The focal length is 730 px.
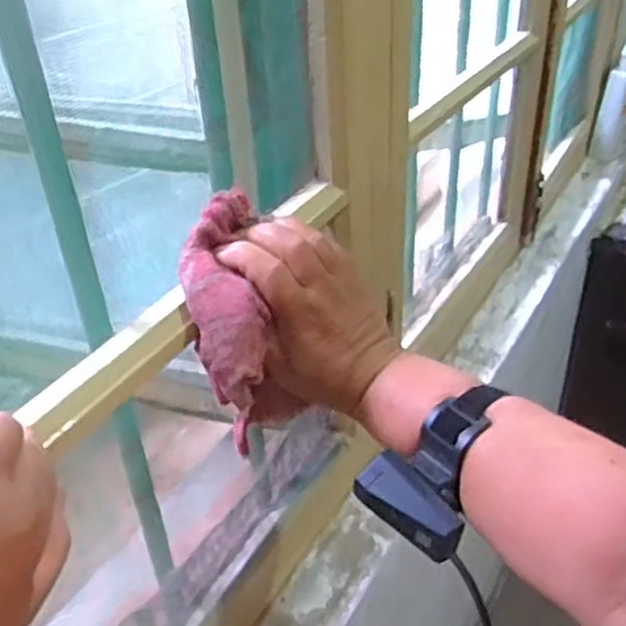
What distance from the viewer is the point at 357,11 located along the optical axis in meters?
0.53

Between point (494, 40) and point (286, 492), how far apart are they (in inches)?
26.22

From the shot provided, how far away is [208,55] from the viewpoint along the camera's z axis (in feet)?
1.55

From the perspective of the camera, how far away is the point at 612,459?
0.39 meters

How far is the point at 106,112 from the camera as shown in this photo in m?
0.69

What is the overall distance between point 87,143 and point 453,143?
1.496ft

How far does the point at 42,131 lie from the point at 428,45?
61.0 cm

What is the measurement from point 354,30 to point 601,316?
108.7cm

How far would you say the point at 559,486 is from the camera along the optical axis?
15.48 inches

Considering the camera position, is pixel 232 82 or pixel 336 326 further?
pixel 232 82

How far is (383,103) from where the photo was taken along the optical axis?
615mm

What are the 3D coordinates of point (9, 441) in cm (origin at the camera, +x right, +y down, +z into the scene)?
(-12.7, 5.4, 33.4)

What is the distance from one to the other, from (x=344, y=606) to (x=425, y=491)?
0.31 m

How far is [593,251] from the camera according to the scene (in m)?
1.34

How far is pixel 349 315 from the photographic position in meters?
0.51

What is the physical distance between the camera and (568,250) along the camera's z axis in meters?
1.20

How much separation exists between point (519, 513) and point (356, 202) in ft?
1.01

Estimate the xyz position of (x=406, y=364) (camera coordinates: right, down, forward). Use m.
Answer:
(0.067, 0.034, 0.499)

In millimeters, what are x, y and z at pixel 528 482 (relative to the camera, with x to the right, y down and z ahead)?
(123, 94, 404)
